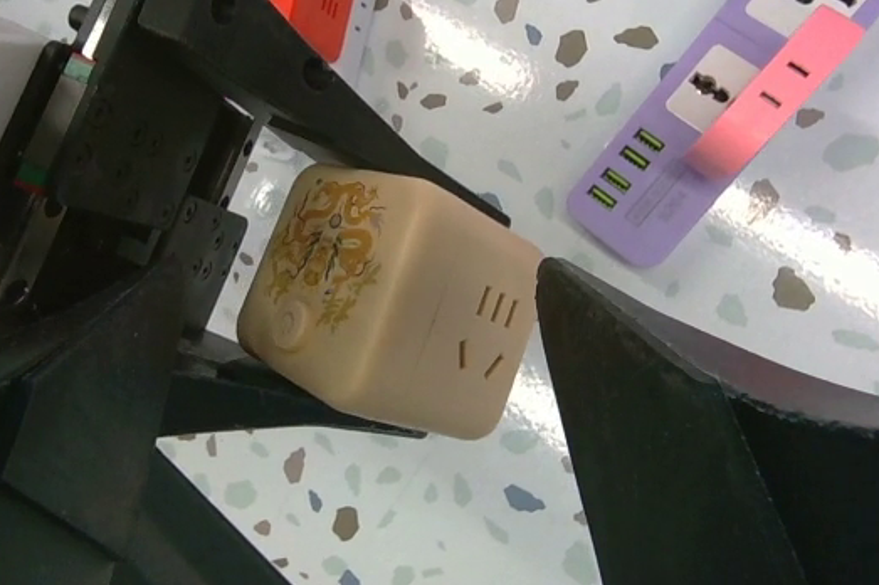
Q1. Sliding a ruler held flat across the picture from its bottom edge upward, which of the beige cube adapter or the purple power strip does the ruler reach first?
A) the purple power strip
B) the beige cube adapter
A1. B)

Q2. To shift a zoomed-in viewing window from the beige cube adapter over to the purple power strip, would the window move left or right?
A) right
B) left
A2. A)

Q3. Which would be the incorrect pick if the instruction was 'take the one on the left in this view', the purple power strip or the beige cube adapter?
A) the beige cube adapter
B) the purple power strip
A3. B)

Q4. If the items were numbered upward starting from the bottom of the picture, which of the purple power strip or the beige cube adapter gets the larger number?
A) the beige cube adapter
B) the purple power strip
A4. B)

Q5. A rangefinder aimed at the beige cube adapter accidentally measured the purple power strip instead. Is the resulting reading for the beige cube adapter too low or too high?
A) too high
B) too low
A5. A)

